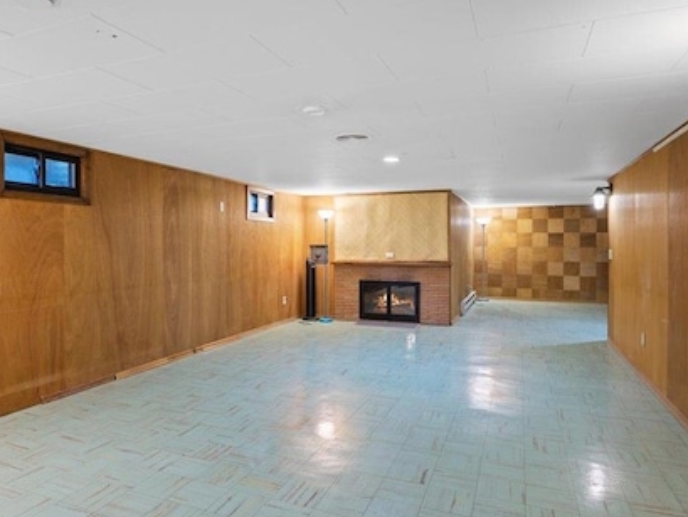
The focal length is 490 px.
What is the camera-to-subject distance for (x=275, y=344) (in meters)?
7.17

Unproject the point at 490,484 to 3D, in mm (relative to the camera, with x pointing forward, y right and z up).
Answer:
(3025, 879, -1376)

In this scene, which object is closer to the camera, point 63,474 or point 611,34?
point 611,34

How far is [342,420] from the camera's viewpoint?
13.3 ft

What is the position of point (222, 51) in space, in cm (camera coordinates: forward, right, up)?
(244, -62, 105)

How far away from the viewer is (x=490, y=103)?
3450 millimetres

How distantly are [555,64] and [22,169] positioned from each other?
4.36m

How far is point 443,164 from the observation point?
19.8 feet

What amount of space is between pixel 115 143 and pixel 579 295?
11.3 meters

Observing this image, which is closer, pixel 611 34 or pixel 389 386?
pixel 611 34

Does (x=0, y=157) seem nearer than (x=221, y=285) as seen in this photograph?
Yes

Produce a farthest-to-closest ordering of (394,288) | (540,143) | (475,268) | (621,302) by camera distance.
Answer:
(475,268), (394,288), (621,302), (540,143)

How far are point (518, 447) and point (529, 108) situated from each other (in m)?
2.41

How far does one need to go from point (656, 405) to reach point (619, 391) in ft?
1.39

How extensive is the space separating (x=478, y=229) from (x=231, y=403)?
10295mm

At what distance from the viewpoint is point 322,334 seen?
26.6 feet

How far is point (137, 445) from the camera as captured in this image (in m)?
3.42

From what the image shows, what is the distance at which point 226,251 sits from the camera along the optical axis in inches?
287

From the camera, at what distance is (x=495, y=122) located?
3.97 m

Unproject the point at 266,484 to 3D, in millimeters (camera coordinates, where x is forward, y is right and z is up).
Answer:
(2925, -483, -1387)

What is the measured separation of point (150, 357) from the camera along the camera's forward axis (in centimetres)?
569

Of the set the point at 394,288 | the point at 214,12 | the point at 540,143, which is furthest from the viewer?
the point at 394,288

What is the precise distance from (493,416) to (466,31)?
10.3 feet
